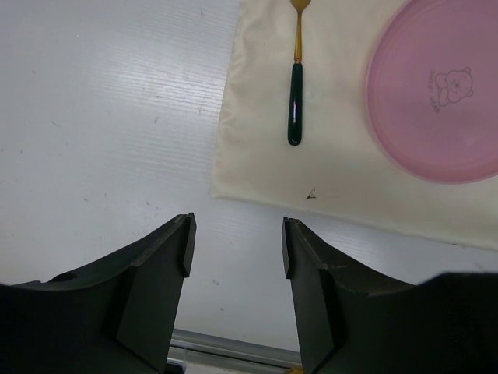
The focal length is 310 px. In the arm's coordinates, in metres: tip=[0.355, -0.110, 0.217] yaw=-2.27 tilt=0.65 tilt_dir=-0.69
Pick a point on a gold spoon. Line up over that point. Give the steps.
Gold spoon: at (294, 132)
Spot straight below the gripper: (246, 163)
Gap right in the image ≈ 0.052 m
Gap up in the image ≈ 0.035 m
Image right, in the arm's axes = (cos(yaw), sin(yaw)) = (cos(-2.27), sin(-2.27)) = (-0.644, -0.765)
Image up, in the arm's axes = (-sin(yaw), cos(yaw)) = (0.765, -0.644)
Move = gap right × image right + gap up × image up = 0.052 × (-0.644, -0.765) + 0.035 × (0.765, -0.644) = (-0.007, -0.062) m
New position = tip + move = (0.355, -0.110) + (-0.007, -0.062) = (0.348, -0.172) m
Distance to move = √((-0.007)² + (-0.062)²) = 0.062 m
Lined up before moving (within 0.02 m)? 0.062 ≥ 0.02, so no
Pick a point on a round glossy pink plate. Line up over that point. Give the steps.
Round glossy pink plate: at (433, 78)
Spot straight below the gripper: (246, 163)
Gap right in the image ≈ 0.192 m
Gap up in the image ≈ 0.091 m
Image right, in the arm's axes = (cos(yaw), sin(yaw)) = (cos(-2.27), sin(-2.27)) = (-0.644, -0.765)
Image up, in the arm's axes = (-sin(yaw), cos(yaw)) = (0.765, -0.644)
Move = gap right × image right + gap up × image up = 0.192 × (-0.644, -0.765) + 0.091 × (0.765, -0.644) = (-0.054, -0.205) m
New position = tip + move = (0.355, -0.110) + (-0.054, -0.205) = (0.301, -0.315) m
Distance to move = √((-0.054)² + (-0.205)²) = 0.212 m
Lined up before moving (within 0.02 m)? 0.212 ≥ 0.02, so no
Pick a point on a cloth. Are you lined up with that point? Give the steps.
Cloth: at (338, 167)
Spot straight below the gripper: (246, 163)
Gap right in the image ≈ 0.101 m
Gap up in the image ≈ -0.002 m
Image right, in the arm's axes = (cos(yaw), sin(yaw)) = (cos(-2.27), sin(-2.27)) = (-0.644, -0.765)
Image up, in the arm's axes = (-sin(yaw), cos(yaw)) = (0.765, -0.644)
Move = gap right × image right + gap up × image up = 0.101 × (-0.644, -0.765) + (-0.002) × (0.765, -0.644) = (-0.067, -0.076) m
New position = tip + move = (0.355, -0.110) + (-0.067, -0.076) = (0.288, -0.186) m
Distance to move = √((-0.067)² + (-0.076)²) = 0.101 m
Lined up (within 0.02 m)? 0.101 ≥ 0.02, so no
